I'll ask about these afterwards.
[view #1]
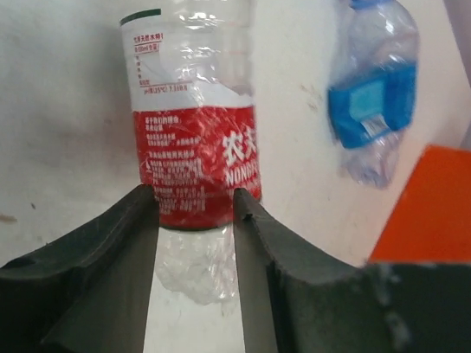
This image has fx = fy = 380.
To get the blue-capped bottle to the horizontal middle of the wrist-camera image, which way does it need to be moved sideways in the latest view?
left

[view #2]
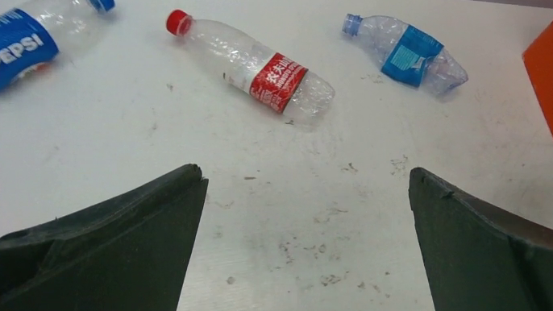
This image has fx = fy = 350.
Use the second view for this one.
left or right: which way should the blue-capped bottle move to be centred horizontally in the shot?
right

